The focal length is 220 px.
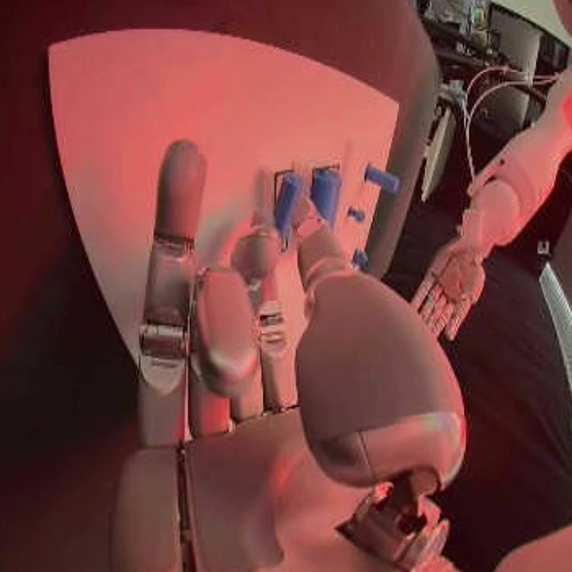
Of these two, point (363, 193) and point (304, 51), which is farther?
point (363, 193)

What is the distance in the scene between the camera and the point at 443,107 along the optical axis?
3.435 feet

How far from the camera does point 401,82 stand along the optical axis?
0.249 m

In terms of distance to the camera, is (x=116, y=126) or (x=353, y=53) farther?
(x=353, y=53)

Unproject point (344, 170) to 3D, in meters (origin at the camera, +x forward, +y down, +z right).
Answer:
(0.220, -0.101, 0.063)

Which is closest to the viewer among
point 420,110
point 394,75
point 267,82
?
point 267,82

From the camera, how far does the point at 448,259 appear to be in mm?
343

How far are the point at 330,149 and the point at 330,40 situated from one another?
8.1cm

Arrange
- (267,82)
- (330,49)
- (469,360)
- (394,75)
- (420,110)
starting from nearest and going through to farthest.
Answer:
(267,82) → (330,49) → (394,75) → (420,110) → (469,360)

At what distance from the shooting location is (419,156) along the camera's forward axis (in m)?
0.499

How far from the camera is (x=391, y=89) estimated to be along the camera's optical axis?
0.234 m

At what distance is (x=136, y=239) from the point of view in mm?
98

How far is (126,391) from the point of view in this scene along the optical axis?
124 millimetres

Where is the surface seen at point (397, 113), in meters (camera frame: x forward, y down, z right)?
(0.280, -0.223, 0.178)

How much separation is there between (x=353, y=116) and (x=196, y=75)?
6.70 inches

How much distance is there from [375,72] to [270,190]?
18.2 centimetres

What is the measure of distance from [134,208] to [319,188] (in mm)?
127

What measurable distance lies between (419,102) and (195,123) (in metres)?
0.476

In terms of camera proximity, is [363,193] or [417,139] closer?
[363,193]

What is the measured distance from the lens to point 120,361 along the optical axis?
114 mm

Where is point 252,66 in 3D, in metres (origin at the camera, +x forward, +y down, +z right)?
(0.103, -0.103, -0.021)

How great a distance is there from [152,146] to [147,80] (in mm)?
25

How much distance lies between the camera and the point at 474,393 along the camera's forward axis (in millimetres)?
1001
